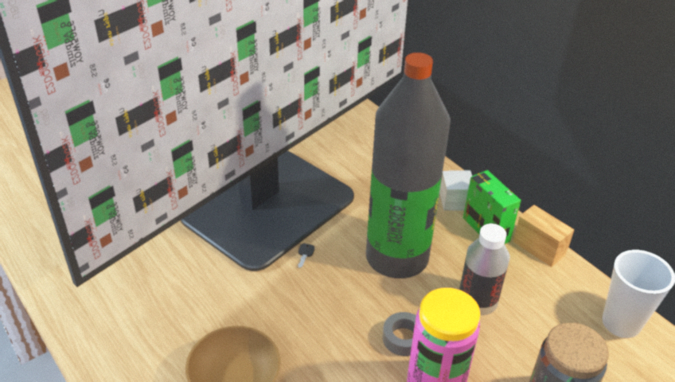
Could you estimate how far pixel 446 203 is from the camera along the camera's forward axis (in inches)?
42.41

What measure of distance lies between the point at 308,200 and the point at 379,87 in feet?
0.73

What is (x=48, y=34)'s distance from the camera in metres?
0.67

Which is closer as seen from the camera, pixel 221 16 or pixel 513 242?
pixel 221 16

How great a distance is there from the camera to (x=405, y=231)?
92.5cm

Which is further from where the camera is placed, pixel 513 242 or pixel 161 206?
pixel 513 242

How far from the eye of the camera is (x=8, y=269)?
98.1 cm

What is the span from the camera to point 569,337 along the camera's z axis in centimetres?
78.9

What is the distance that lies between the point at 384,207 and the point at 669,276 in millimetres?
347

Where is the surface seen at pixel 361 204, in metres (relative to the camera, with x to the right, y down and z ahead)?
(0.036, 0.020, 1.093)

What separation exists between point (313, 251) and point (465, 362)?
300 mm

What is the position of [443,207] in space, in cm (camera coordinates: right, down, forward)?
(15.7, 2.4, 108.6)

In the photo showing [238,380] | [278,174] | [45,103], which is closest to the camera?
[45,103]

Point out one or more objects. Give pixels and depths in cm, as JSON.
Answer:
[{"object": "bottle", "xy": [485, 268], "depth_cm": 88.4}, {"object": "block", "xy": [543, 235], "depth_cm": 99.1}]

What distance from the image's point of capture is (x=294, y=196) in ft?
3.57

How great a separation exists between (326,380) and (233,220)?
29.1cm

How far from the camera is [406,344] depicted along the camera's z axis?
881 mm

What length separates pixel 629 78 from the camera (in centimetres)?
121.5
